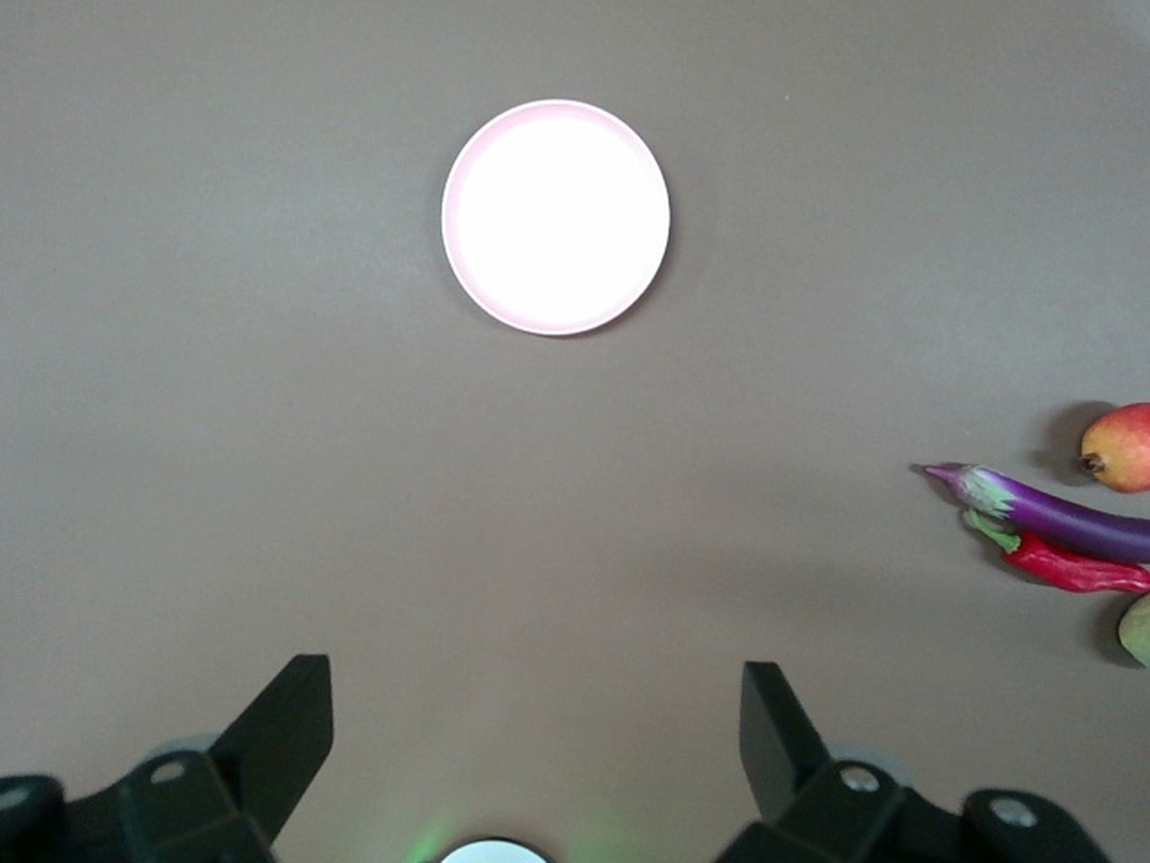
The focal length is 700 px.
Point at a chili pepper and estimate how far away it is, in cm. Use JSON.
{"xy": [1080, 574], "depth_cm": 61.8}
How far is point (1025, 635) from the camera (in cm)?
65.8
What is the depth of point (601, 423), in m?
0.649
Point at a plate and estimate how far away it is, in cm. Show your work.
Location: (557, 205)
Edge pixels: (473, 299), (637, 135)
Size in pixels = sqrt((637 - 473)^2 + (299 - 135)^2) = 232 px
True size: about 19.9 cm
Distance = focal length * true size / size in pixels = 700 * 19.9 / 232 = 60.0 cm
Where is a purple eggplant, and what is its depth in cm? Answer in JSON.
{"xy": [1111, 538], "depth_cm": 60.0}
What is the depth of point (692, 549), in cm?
66.1
